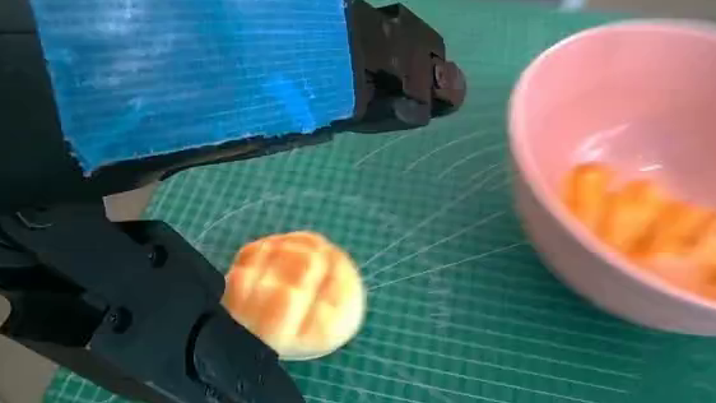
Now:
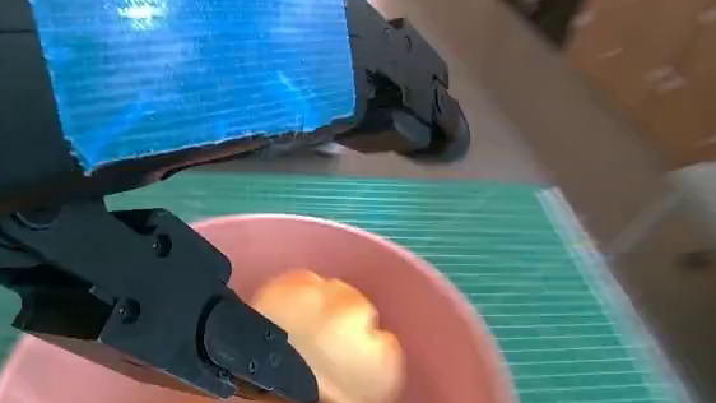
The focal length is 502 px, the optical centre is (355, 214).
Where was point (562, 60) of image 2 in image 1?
out of view
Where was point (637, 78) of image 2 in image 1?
out of view
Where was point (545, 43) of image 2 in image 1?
out of view
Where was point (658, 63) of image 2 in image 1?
out of view
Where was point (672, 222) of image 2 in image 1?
out of view
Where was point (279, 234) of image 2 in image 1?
[681, 42]
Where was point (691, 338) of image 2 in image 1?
out of view
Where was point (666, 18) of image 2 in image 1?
out of view
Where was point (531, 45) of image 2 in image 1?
out of view
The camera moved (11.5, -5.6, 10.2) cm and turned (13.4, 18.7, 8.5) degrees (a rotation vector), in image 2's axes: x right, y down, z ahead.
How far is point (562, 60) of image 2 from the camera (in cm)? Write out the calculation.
Same point in image 1: out of view, so can't triangulate
Depth by eye ≈ 252.3 cm
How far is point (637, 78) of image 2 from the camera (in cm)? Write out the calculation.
Same point in image 1: out of view, so can't triangulate
Depth by eye ≈ 202.1 cm
